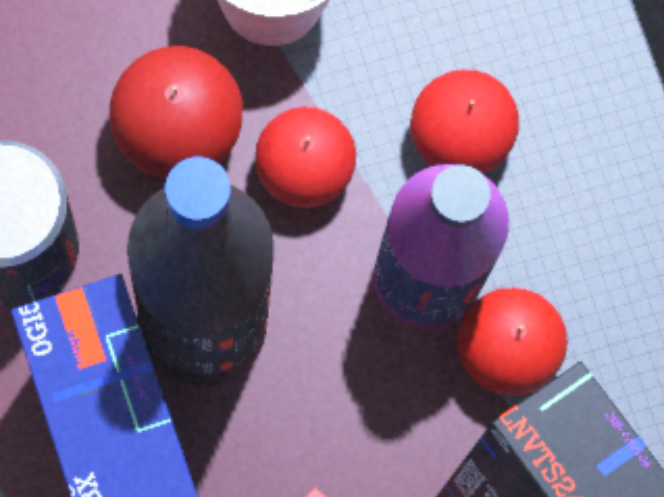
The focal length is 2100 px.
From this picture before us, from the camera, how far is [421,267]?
3.756 feet

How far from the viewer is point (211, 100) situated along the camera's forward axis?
1.23 m

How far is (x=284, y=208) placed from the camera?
1.29 meters

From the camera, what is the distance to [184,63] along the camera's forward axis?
48.53 inches

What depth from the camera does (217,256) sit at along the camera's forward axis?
1038 millimetres

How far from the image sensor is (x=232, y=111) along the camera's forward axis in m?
1.24

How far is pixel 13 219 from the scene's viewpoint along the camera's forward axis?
45.77 inches
